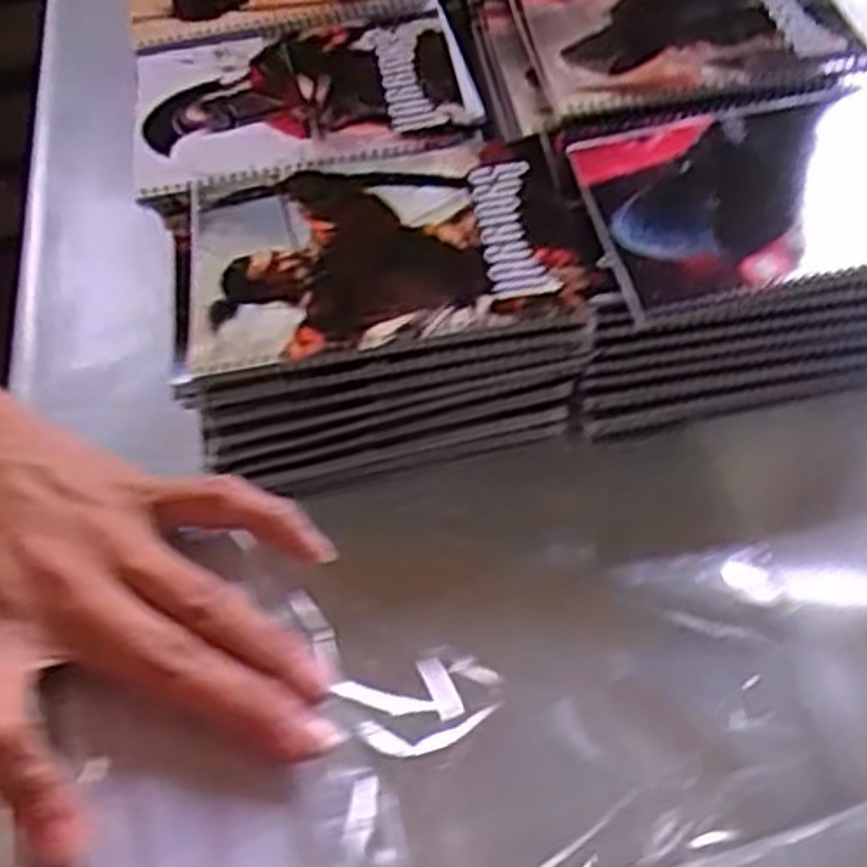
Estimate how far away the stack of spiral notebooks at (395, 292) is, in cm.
60.7
